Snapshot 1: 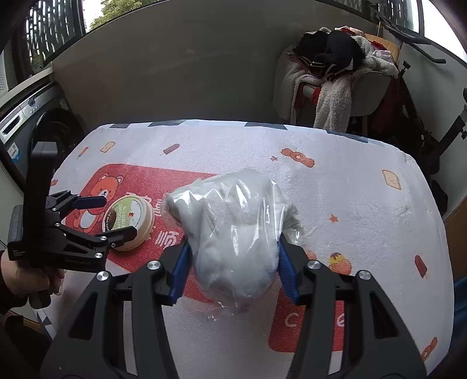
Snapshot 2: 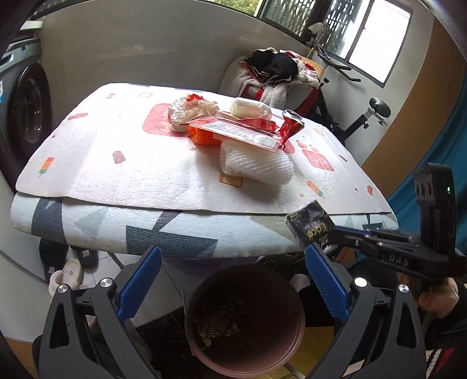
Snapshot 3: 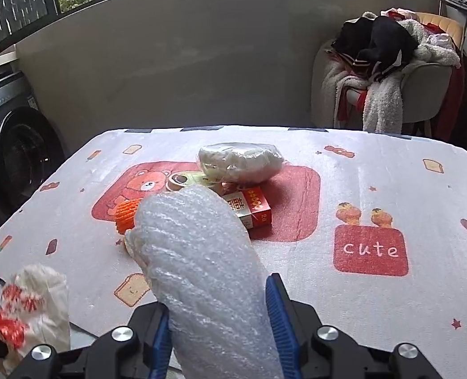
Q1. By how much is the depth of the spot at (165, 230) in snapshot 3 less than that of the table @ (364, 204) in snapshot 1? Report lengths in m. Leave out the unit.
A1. 0.103

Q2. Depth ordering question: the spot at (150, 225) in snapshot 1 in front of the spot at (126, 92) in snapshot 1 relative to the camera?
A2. Yes.

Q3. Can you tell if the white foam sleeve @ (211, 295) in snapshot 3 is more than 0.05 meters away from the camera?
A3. Yes.

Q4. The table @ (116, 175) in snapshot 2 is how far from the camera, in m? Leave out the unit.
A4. 0.237

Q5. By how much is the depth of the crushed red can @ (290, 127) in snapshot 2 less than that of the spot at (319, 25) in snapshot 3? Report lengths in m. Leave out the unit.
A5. 0.776

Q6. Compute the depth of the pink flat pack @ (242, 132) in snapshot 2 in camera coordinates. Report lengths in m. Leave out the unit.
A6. 0.308

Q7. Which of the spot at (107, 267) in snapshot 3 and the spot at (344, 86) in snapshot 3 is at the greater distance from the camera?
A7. spot at (344, 86) in snapshot 3

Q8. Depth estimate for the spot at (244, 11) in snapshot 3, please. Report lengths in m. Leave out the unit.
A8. 1.042

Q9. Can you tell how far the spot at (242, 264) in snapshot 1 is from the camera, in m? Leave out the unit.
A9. 0.086

